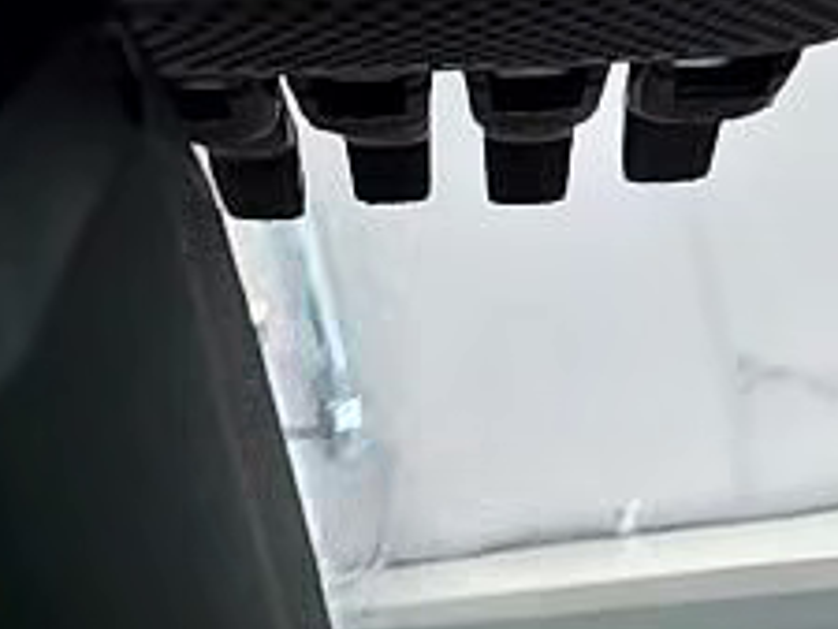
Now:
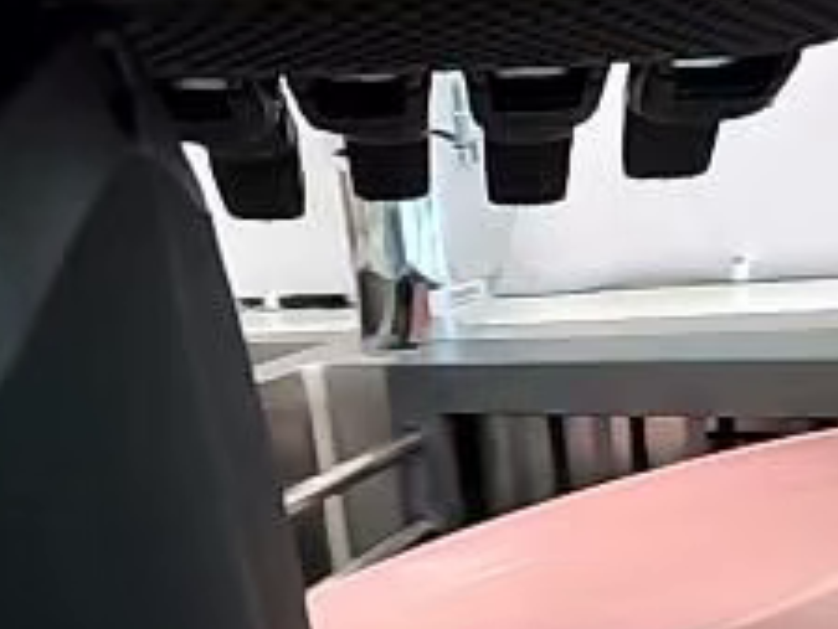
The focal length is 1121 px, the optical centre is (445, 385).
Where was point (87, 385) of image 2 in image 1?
on the gripper
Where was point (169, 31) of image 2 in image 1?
on the gripper
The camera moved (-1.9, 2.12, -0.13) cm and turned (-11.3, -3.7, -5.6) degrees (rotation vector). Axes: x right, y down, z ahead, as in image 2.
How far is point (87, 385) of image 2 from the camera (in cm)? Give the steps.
Same point in image 1: it moves with the camera, so can't triangulate
Estimated depth ≈ 5.2 cm
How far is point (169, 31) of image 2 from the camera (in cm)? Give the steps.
Same point in image 1: it moves with the camera, so can't triangulate
Estimated depth ≈ 6.8 cm
